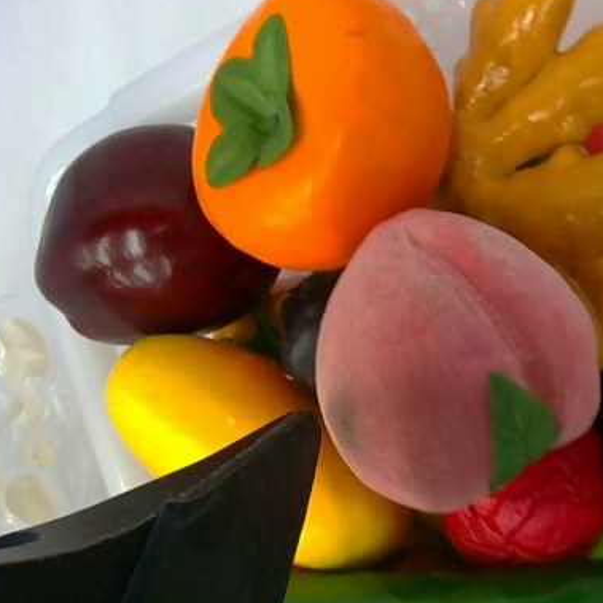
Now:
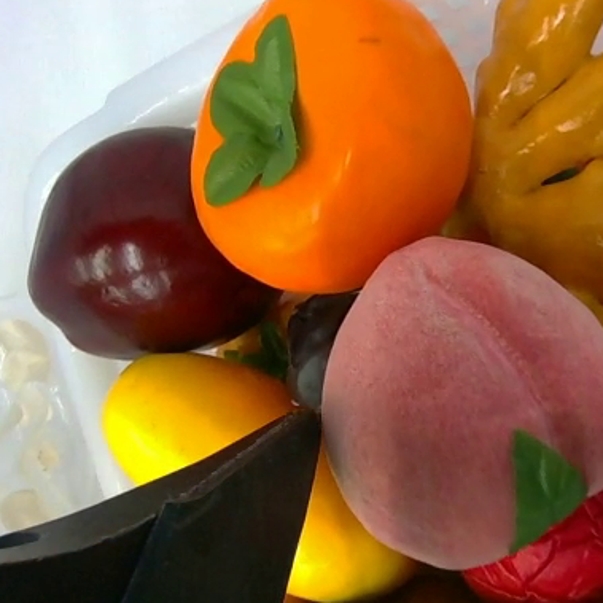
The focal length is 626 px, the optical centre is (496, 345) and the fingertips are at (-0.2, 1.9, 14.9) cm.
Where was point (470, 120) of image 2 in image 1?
[449, 112]
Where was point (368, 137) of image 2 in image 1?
[356, 119]
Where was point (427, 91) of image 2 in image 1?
[409, 80]
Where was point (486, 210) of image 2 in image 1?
[464, 195]
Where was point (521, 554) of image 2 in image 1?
[502, 511]
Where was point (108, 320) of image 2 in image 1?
[112, 303]
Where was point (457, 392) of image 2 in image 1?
[439, 338]
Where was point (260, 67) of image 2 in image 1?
[257, 62]
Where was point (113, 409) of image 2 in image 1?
[116, 385]
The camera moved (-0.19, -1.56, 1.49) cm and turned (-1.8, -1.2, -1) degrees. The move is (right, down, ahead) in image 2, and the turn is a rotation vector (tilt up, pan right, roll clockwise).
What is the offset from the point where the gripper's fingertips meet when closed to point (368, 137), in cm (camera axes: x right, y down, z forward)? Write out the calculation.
Match in image 1: (356, 119)
Lens distortion: small
With the camera's turn undone = (356, 119) rotated by (1.8, 1.2, 1) degrees = (372, 95)
Parallax in y = 95 − 137 = -42 px
Pixels from centre = 95 − 345 = -250 px
Depth = (focal length × move down − pixels from centre × move ahead) / parallax = (626 × (-1.56) − (-250) × 1.49) / (-42) = (-976.56 − (-372.5)) / (-42) = -604.06 / (-42) = 14.4 cm
Right of the camera = (x − centre x) × depth / focal length = (368 − 496) × 14.4 / 626 = -2.9 cm
Down from the camera = (y − centre y) × depth / focal length = (137 − 345) × 14.4 / 626 = -4.8 cm
Offset = (right, down, depth) − fingertips = (-2.9, -4.8, 14.4) − (-0.2, 1.9, 14.9) = (-2.7, -6.7, -0.5) cm
Is that point where the fingertips would close? no
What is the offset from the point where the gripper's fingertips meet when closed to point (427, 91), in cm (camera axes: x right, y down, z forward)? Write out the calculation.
Match in image 1: (409, 80)
Lens distortion: small
With the camera's turn undone = (409, 80) rotated by (1.8, 1.2, 1) degrees = (426, 56)
Parallax in y = 56 − 91 = -35 px
Pixels from centre = 56 − 345 = -289 px
Depth = (focal length × move down − pixels from centre × move ahead) / parallax = (626 × (-1.56) − (-289) × 1.49) / (-35) = (-976.56 − (-430.61)) / (-35) = -545.95 / (-35) = 15.6 cm
Right of the camera = (x − centre x) × depth / focal length = (427 − 496) × 15.6 / 626 = -1.7 cm
Down from the camera = (y − centre y) × depth / focal length = (91 − 345) × 15.6 / 626 = -6.3 cm
Offset = (right, down, depth) − fingertips = (-1.7, -6.3, 15.6) − (-0.2, 1.9, 14.9) = (-1.5, -8.2, 0.7) cm
Is that point where the fingertips would close? no
